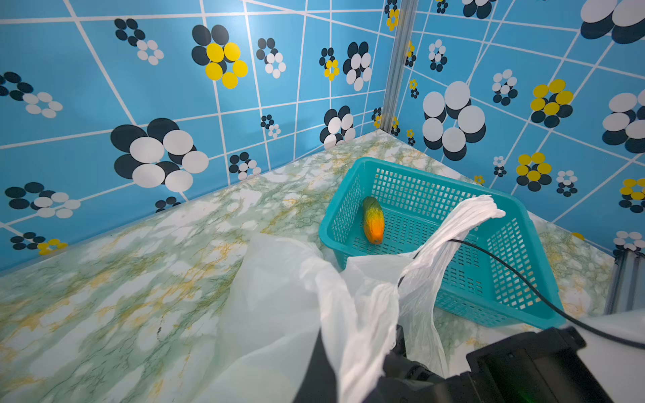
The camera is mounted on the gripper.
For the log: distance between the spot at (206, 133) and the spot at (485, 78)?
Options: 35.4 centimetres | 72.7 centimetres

72.7 centimetres

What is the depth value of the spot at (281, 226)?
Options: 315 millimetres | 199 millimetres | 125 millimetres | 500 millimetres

500 millimetres

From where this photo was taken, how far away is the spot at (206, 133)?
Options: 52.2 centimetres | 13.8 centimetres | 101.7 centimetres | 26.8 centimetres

52.2 centimetres

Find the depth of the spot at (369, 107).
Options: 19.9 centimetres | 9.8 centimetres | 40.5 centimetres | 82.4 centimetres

82.4 centimetres

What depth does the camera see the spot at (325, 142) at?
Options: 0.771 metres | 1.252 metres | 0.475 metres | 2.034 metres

0.771 metres

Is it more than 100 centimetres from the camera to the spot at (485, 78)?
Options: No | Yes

No

